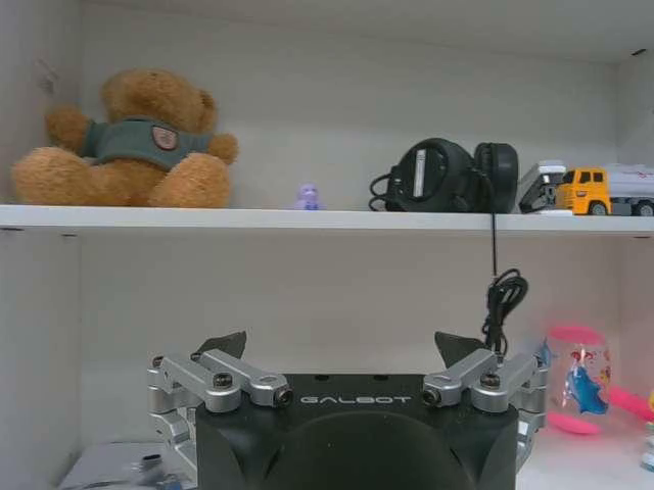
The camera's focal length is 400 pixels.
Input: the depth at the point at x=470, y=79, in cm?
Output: 71.3
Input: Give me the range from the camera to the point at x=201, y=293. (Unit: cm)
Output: 61.2
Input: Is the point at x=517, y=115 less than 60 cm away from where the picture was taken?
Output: no
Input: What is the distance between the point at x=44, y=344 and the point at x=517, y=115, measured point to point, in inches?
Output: 32.4
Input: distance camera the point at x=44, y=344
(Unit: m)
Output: 0.466
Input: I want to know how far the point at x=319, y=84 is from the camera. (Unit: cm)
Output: 65.3
